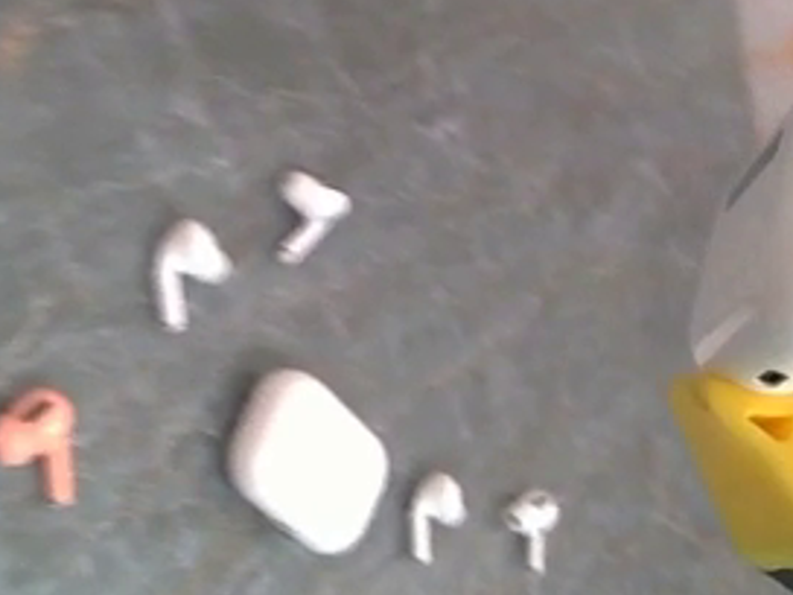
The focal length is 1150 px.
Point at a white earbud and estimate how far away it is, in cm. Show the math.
Position in the image: (190, 255)
Edge pixels: (158, 301), (212, 236)
Apparent size = sqrt((212 - 158)**2 + (301 - 236)**2) = 85 px
True size ~ 2.6 cm
Distance = focal length * true size / apparent size = 1150 * 2.6 / 85 = 35.2 cm
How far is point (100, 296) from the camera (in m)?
0.329
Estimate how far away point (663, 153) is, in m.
0.633
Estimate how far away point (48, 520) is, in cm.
30.7
